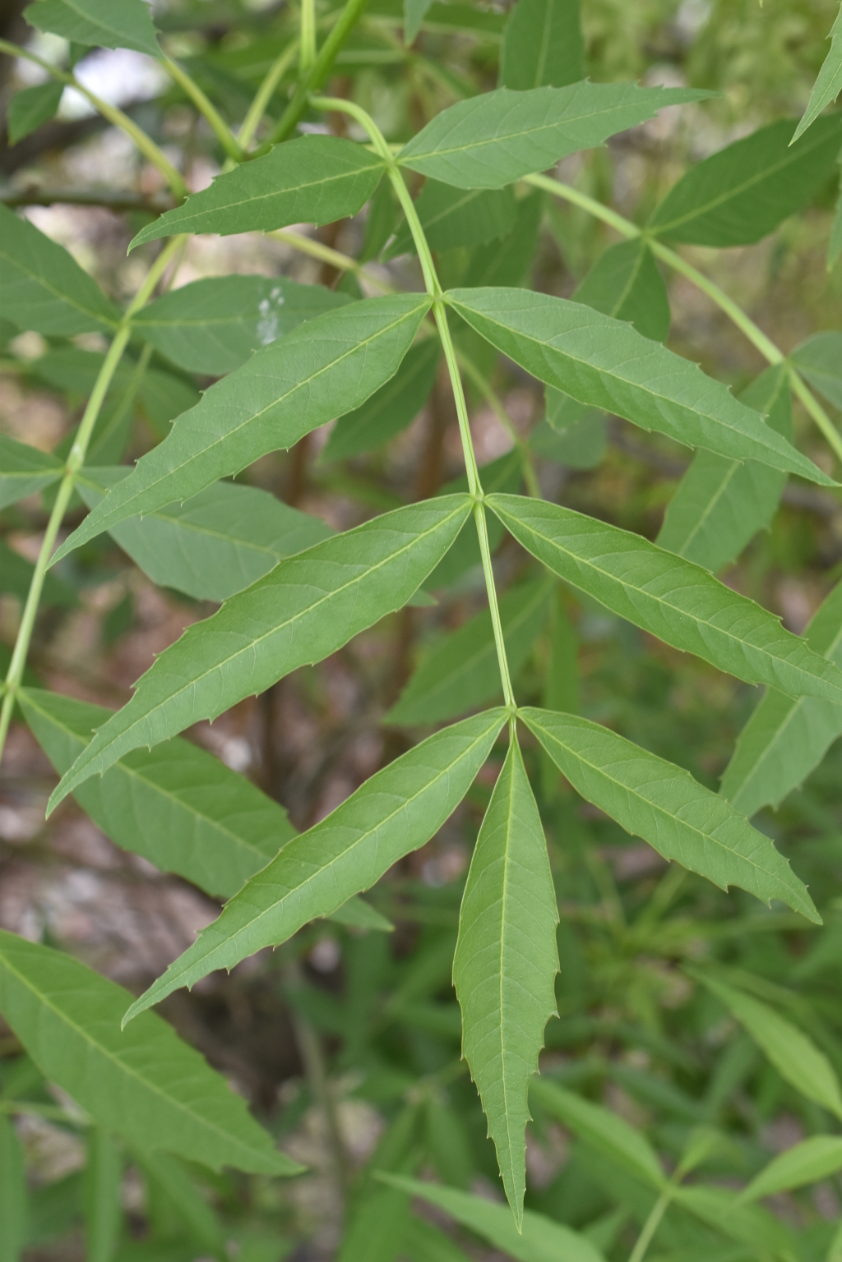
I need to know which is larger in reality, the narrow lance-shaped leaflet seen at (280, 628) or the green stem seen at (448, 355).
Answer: green stem
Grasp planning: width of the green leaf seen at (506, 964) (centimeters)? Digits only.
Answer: 1.4
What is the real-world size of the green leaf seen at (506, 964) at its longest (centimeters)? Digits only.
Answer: 6.5
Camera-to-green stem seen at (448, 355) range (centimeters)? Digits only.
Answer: 22.5
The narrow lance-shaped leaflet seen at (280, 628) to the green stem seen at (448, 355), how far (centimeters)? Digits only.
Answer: 5.0
